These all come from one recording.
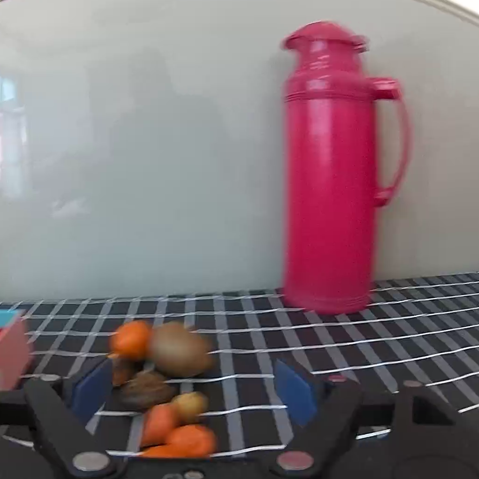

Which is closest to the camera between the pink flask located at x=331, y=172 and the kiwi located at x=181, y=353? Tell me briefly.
That's the kiwi.
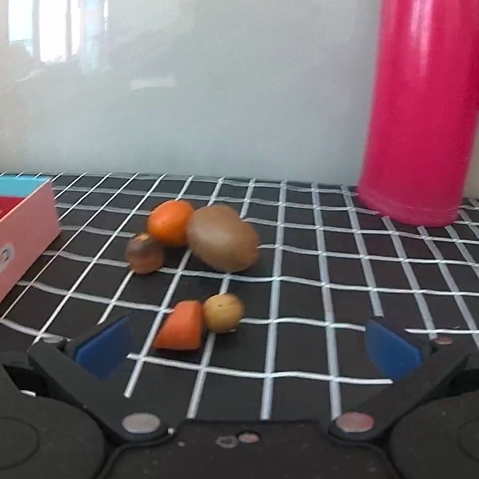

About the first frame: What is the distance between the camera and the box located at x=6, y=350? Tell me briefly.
294 millimeters.
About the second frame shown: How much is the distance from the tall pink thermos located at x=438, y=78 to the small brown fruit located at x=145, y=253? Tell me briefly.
I'd say 325 millimeters.
